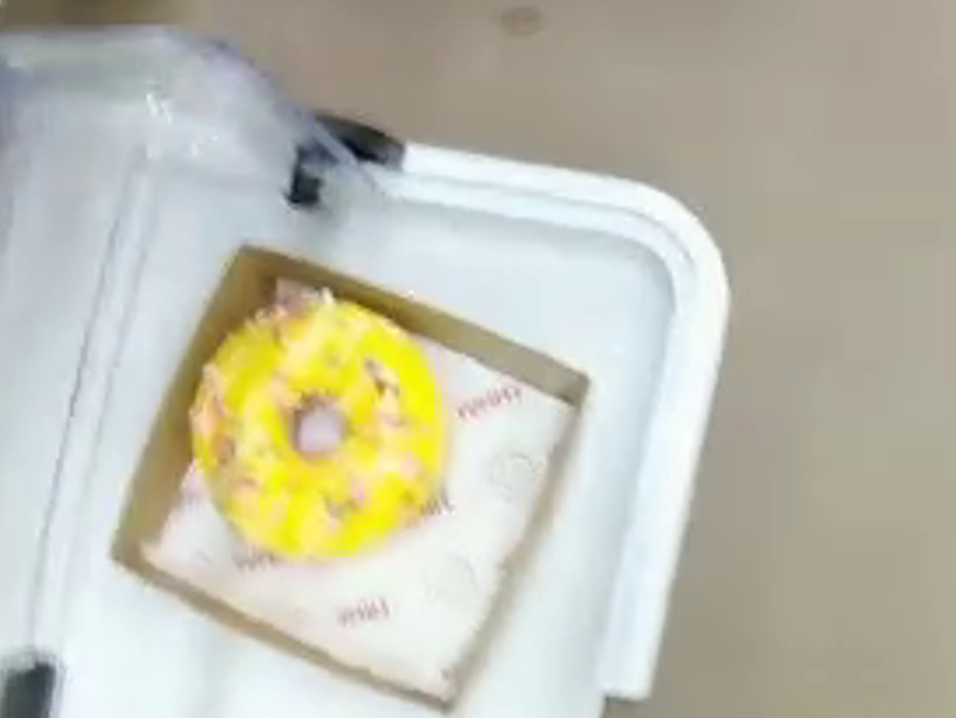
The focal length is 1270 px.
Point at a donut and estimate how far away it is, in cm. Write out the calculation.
Pixel: (320, 418)
Endpoints: (267, 310), (368, 545)
Size in the image = √((368 − 267)² + (545 − 310)²) = 256 px
True size ≈ 9.2 cm
Depth = focal length × true size / size in the image = 1270 × 9.2 / 256 = 45.6 cm
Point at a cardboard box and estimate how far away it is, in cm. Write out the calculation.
Pixel: (257, 271)
Endpoints: (167, 397), (531, 553)
Size in the image = √((531 − 167)² + (553 − 397)²) = 396 px
True size ≈ 14.6 cm
Depth = focal length × true size / size in the image = 1270 × 14.6 / 396 = 46.8 cm
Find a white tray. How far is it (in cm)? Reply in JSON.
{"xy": [78, 183], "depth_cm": 28.1}
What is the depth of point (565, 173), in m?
0.44
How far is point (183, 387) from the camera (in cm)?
43.7
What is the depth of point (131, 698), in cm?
45.9
